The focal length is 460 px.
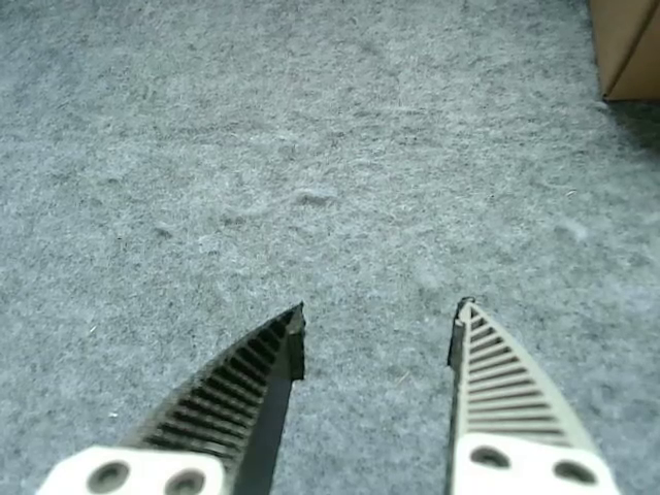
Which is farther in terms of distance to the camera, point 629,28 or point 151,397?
point 151,397

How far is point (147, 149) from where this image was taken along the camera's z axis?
0.216 metres

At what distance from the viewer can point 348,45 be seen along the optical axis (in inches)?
8.40

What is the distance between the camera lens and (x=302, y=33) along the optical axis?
22.2 centimetres

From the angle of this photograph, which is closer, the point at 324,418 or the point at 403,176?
the point at 324,418

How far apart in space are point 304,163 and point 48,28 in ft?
0.616

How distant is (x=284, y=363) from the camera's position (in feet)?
0.374

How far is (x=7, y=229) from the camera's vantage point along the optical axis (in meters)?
0.217

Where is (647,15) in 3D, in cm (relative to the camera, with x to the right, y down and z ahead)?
(9.5, -6.9, 13.8)

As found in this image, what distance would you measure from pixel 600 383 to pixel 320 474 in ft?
0.302

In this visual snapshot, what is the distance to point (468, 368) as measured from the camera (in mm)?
98

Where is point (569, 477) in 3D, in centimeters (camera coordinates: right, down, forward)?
(3.8, 3.6, 7.3)

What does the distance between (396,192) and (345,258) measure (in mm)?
33

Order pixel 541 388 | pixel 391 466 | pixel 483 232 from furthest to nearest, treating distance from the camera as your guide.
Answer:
pixel 483 232, pixel 391 466, pixel 541 388

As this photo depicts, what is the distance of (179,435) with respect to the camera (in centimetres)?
8.4

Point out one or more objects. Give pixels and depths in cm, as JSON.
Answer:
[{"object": "grey felt bench", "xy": [309, 155], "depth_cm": 19.6}]

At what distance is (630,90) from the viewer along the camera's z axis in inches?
6.62

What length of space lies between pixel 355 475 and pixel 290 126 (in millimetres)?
139
